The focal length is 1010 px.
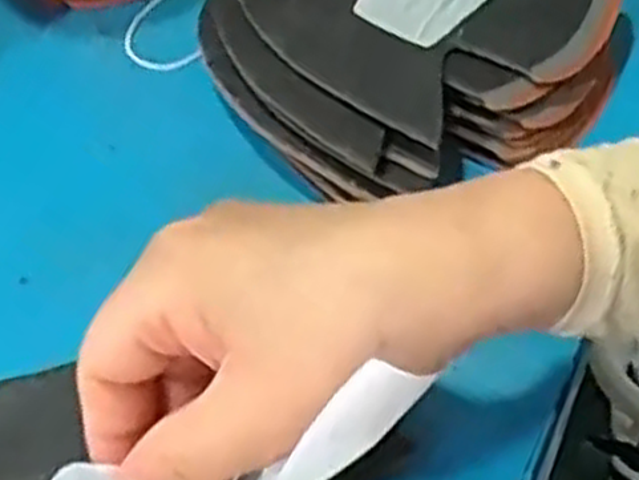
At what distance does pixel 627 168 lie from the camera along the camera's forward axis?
263 millimetres

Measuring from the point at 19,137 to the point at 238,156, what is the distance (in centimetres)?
10.0

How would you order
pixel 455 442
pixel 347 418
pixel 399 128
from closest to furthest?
1. pixel 347 418
2. pixel 455 442
3. pixel 399 128

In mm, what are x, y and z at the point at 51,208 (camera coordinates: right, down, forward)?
(-108, -14, 431)

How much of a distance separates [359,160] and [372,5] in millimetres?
78

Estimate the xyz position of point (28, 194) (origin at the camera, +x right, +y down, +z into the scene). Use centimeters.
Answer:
(-11.9, -2.0, 43.7)

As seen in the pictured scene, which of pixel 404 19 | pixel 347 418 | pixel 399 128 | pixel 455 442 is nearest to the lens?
pixel 347 418

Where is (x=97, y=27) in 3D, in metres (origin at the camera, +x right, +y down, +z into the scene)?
(-0.105, -0.102, 0.493)

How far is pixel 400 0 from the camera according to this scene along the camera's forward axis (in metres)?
0.419

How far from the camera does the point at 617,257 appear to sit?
0.255m

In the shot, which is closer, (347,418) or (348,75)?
(347,418)

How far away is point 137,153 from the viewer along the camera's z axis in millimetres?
440

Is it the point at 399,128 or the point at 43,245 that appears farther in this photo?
the point at 43,245

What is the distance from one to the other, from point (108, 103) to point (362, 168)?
0.140m

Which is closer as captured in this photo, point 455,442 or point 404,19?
point 455,442

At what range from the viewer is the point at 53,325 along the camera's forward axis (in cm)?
38.9

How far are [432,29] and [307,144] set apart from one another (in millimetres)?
71

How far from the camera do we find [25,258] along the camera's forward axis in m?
0.413

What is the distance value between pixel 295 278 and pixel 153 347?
4.6 cm

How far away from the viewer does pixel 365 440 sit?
24.5 centimetres

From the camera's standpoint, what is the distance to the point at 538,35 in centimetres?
40.4

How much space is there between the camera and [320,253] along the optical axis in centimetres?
25.2

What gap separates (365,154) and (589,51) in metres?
0.107
